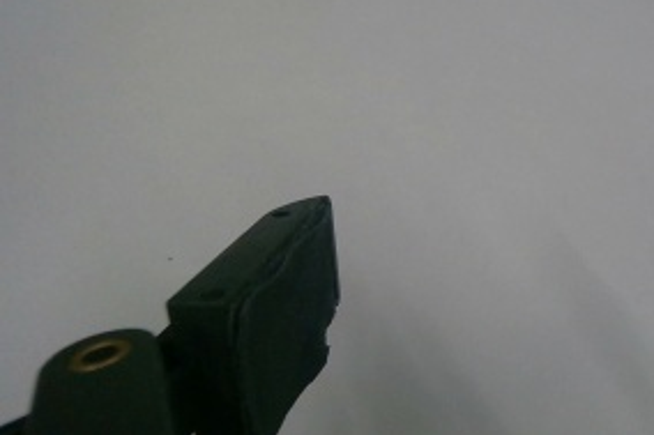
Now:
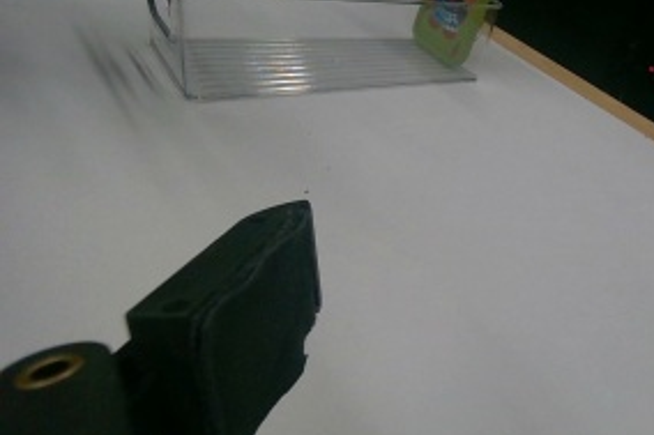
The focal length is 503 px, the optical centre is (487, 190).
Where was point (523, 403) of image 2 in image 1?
[583, 246]
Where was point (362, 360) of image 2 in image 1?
[399, 173]
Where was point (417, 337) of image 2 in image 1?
[465, 157]
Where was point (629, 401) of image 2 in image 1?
out of view
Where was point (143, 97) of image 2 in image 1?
out of view
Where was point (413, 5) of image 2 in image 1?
out of view
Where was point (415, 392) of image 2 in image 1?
[460, 217]
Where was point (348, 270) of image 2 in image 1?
[385, 71]
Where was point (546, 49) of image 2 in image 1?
out of view
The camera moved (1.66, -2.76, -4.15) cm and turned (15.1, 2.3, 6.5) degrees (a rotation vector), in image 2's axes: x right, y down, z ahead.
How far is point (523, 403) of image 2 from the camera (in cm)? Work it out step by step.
Same point in image 1: (583, 246)
Lens distortion: small
With the camera's turn undone = (583, 246) rotated by (-15.1, -2.3, -6.5) degrees = (581, 375)
Parallax in x = 581 - 523 = 58 px
Pixels from centre = 581 - 487 = 94 px
Depth = (focal length · move right - pixels from centre · move ahead) / parallax = (503 · 1.66 - 94 · (-4.15)) / 58 = (834.98 - (-390.1)) / 58 = 1225.08 / 58 = 21.1 cm
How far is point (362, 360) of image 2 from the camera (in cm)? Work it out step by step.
Same point in image 1: (399, 173)
Lens distortion: small
With the camera's turn undone = (399, 173) rotated by (-15.1, -2.3, -6.5) degrees = (381, 320)
Parallax in y = 320 - 360 = -40 px
Pixels from centre = 320 - 190 = 130 px
Depth = (focal length · move down - pixels from centre · move ahead) / parallax = (503 · (-2.76) - 130 · (-4.15)) / (-40) = (-1388.28 - (-539.5)) / (-40) = -848.78 / (-40) = 21.2 cm
